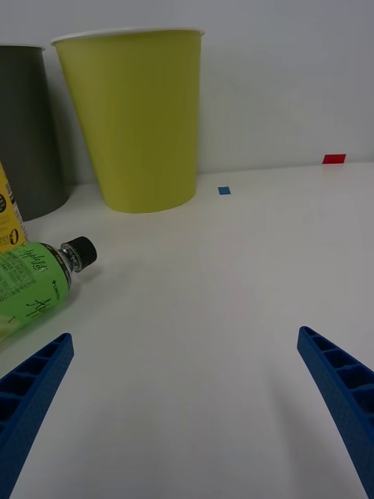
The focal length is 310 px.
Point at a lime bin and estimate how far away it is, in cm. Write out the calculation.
Pixel: (136, 117)
Endpoints: (127, 30), (127, 212)
Size in the image = 212 - 30 = 182 px
Actual size ≈ 23.0 cm
Distance = focal length × actual size / size in the image = 310 × 23.0 / 182 = 39.2 cm
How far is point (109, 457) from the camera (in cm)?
17.3
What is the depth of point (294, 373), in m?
0.212
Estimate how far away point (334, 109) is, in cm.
56.5
